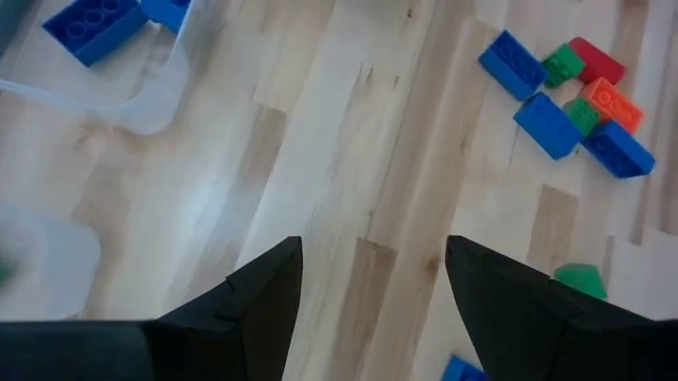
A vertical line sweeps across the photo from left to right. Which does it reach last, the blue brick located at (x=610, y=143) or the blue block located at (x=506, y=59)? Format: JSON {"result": "the blue brick"}
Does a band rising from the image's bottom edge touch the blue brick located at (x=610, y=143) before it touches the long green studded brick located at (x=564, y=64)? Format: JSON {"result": "yes"}
